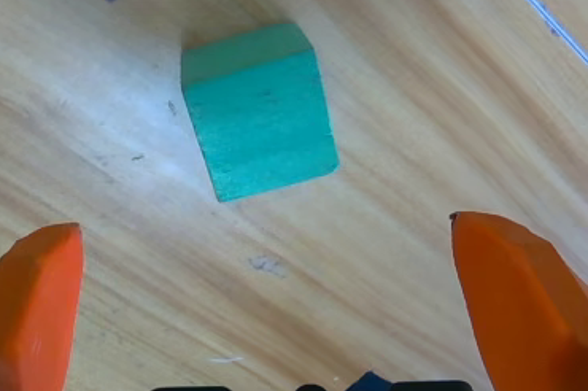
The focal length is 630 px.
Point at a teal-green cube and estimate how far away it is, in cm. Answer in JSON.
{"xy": [251, 86], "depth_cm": 18.1}
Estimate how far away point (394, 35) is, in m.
0.22
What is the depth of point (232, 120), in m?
0.19
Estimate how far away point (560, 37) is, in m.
0.22
